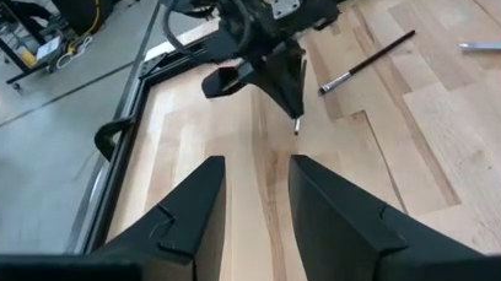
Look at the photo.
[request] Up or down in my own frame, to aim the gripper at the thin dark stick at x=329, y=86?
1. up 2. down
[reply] 2.
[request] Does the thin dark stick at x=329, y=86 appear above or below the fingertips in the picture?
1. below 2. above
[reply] 2.
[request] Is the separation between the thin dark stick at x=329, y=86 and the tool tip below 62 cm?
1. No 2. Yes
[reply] 2.
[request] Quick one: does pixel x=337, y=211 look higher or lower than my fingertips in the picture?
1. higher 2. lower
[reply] 2.
